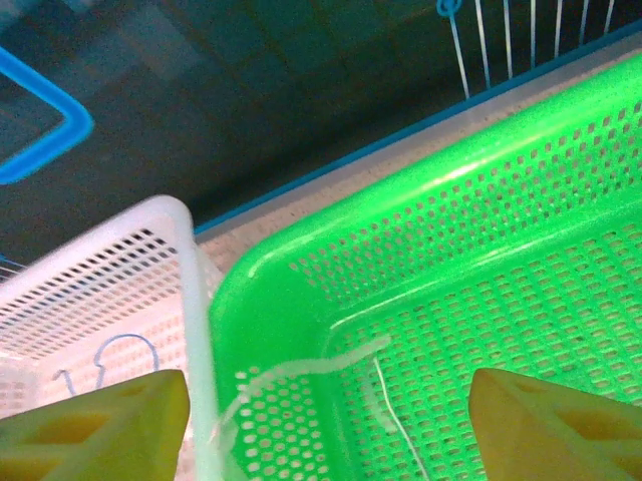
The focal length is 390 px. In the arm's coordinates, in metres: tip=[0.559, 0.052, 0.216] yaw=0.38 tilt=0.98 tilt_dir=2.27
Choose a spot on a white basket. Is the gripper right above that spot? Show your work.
White basket: pixel (134, 276)
Going straight down, the gripper lands at: (453, 416)
Error right in the image ≈ -0.256 m
Error up in the image ≈ 0.122 m
Image right, in the arm's axes = (cos(yaw), sin(yaw)) = (cos(0.38), sin(0.38)) = (0.929, 0.371)
Image up, in the arm's axes = (-sin(yaw), cos(yaw)) = (-0.371, 0.929)
Move = error right × image right + error up × image up = -0.256 × (0.929, 0.371) + 0.122 × (-0.371, 0.929) = (-0.283, 0.018) m
New position = tip + move = (0.559, 0.052) + (-0.283, 0.018) = (0.276, 0.070) m
Length of the move = √((-0.283)² + 0.018²) = 0.284 m
Lined up (within 0.02 m)? 0.284 ≥ 0.02, so no
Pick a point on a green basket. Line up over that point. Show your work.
Green basket: pixel (492, 256)
Going straight down, the gripper lands at: (453, 416)
Error right in the image ≈ 0.041 m
Error up in the image ≈ 0.100 m
Image right, in the arm's axes = (cos(yaw), sin(yaw)) = (cos(0.38), sin(0.38)) = (0.929, 0.371)
Image up, in the arm's axes = (-sin(yaw), cos(yaw)) = (-0.371, 0.929)
Move = error right × image right + error up × image up = 0.041 × (0.929, 0.371) + 0.100 × (-0.371, 0.929) = (0.001, 0.108) m
New position = tip + move = (0.559, 0.052) + (0.001, 0.108) = (0.560, 0.160) m
Length of the move = √(0.001² + 0.108²) = 0.108 m
Lined up already (within 0.02 m)? 0.108 ≥ 0.02, so no
